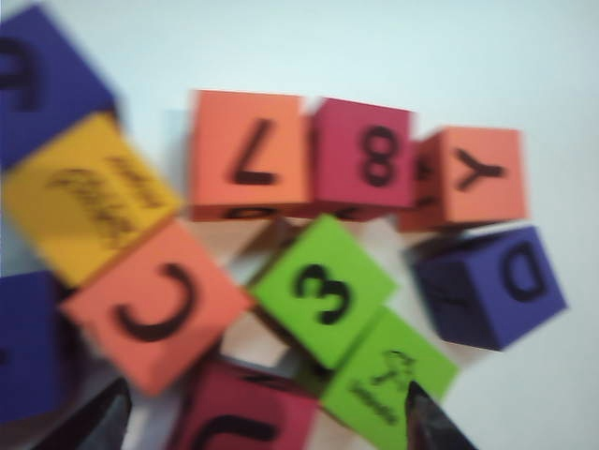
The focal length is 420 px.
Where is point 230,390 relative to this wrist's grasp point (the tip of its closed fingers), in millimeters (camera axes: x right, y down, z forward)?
(-21, 28, 76)

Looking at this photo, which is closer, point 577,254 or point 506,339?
point 506,339

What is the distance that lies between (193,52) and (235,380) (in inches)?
6.82

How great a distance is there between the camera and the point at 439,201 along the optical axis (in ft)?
0.724

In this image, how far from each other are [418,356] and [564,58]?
0.875 feet

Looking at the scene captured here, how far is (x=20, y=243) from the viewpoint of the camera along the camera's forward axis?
0.198 m

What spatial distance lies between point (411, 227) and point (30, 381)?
0.193m

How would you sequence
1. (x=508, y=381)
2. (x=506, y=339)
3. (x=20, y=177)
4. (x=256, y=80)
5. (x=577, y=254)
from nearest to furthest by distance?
(x=20, y=177) < (x=506, y=339) < (x=256, y=80) < (x=508, y=381) < (x=577, y=254)

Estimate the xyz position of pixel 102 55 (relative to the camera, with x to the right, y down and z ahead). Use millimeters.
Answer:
(-105, -88, 220)

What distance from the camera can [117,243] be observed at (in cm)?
16.4

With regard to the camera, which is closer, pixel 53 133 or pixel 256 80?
pixel 53 133

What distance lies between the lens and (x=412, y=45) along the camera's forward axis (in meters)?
0.281

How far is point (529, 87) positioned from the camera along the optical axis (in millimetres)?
308

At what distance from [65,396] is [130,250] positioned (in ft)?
0.199

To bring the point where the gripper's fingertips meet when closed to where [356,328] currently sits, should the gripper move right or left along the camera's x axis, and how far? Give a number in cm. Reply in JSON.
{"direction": "right", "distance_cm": 3.1}

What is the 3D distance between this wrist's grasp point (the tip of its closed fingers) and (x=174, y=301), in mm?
85

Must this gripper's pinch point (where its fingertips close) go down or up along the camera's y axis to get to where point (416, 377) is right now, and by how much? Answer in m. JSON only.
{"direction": "down", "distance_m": 0.032}

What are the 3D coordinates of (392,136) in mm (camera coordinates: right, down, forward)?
(42, -44, 210)

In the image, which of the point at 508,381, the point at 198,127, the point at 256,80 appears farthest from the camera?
the point at 508,381

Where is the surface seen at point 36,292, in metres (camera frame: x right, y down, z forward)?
(-0.098, 0.024, 0.155)

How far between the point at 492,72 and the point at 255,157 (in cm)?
20.5

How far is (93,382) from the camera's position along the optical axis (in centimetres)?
20.0

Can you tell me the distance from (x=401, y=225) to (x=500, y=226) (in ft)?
0.251

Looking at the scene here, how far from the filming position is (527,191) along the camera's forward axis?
0.970 feet

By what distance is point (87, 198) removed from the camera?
0.536ft

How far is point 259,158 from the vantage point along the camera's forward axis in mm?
187
